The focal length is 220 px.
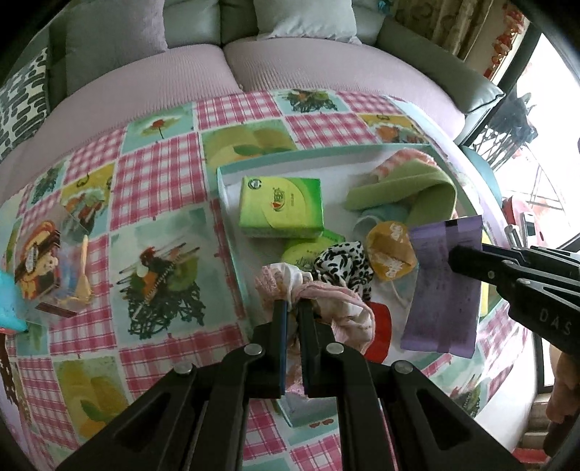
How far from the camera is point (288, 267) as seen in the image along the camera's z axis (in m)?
0.126

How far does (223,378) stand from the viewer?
0.062 meters

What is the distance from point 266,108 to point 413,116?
0.956ft

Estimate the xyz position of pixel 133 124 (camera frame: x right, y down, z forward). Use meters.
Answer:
(-0.250, -0.200, 0.252)

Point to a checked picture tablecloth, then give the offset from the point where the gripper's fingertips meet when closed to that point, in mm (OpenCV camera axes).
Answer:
[152,174], offset (-163, -124, 90)

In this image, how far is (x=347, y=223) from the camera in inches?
8.45

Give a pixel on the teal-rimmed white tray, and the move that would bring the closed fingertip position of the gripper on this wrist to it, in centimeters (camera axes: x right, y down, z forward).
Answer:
[227, 214], offset (-5.3, -6.5, 5.5)

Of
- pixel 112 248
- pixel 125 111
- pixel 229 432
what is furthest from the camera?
pixel 125 111

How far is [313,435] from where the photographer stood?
0.137 m

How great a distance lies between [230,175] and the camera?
0.207 metres

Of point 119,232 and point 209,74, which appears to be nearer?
point 119,232

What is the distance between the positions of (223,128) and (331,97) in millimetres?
201

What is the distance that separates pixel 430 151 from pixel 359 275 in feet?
0.795

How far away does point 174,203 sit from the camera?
0.684 feet

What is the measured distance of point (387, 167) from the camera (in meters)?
0.219

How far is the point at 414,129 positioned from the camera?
313 mm

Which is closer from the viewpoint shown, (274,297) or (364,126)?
(274,297)

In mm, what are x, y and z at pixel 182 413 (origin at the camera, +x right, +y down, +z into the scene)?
(-32, 50, 48)

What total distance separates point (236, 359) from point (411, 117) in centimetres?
47.5
